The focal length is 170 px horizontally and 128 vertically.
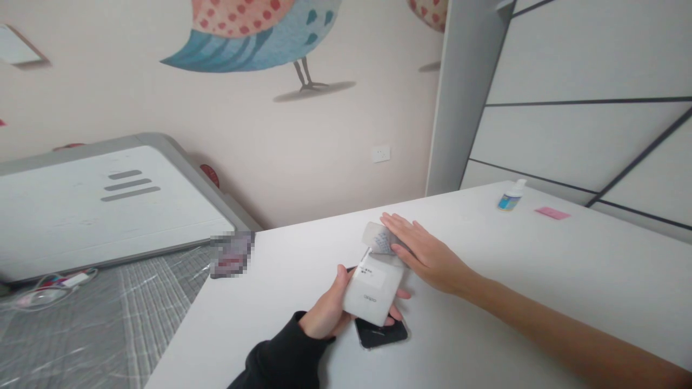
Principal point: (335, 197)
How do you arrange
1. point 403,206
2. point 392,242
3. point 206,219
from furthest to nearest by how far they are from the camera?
point 206,219 → point 403,206 → point 392,242

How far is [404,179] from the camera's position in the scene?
925mm

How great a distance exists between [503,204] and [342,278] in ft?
1.477

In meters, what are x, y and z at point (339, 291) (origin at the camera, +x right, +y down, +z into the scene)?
(0.005, 0.155, 0.212)

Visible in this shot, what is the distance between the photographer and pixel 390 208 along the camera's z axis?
0.504 metres

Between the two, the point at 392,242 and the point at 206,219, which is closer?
the point at 392,242

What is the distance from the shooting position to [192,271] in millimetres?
660

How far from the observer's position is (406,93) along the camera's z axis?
665 millimetres

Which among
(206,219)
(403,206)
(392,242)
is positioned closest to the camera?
(392,242)

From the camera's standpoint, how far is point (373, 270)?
24.9 centimetres

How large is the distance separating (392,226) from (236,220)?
0.725m

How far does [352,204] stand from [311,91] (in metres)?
0.682

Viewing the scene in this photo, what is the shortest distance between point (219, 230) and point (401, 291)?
0.798 m

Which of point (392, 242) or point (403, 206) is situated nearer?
point (392, 242)

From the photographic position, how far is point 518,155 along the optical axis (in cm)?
59.0

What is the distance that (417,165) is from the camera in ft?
2.927

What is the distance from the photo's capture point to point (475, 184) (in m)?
0.753

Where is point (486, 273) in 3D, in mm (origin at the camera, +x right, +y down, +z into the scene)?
(340, 227, 386)

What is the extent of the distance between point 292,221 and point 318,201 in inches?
8.61

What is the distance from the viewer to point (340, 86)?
0.620m

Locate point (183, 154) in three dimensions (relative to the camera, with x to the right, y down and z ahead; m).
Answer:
(-0.505, -0.188, 0.569)

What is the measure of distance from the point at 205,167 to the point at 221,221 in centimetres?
30.7
